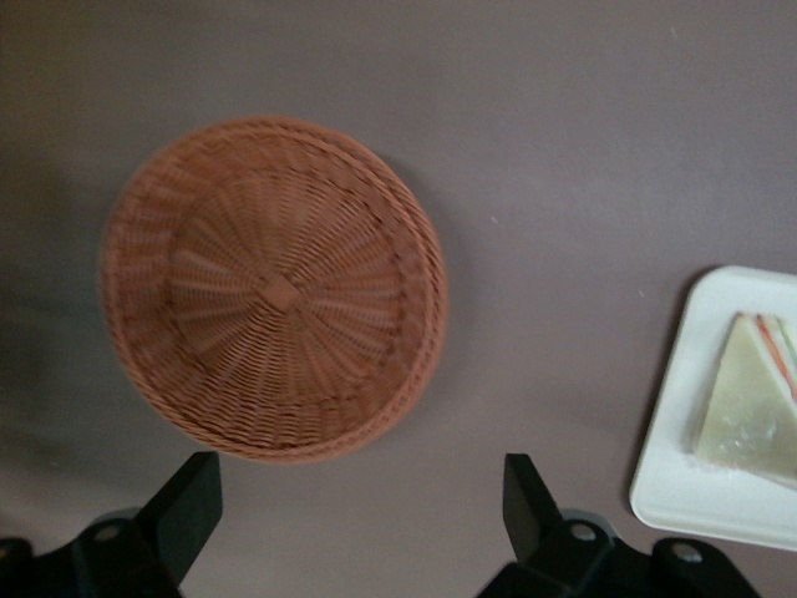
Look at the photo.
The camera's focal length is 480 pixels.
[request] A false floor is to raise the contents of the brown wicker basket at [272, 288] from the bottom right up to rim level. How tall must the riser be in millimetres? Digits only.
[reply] 40
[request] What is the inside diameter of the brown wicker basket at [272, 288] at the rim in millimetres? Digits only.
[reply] 273
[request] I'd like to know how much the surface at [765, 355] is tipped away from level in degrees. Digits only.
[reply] 0
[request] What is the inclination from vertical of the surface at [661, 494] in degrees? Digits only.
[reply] 89
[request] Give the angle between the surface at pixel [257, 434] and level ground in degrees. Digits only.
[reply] 49
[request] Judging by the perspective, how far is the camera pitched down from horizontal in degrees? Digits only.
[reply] 78
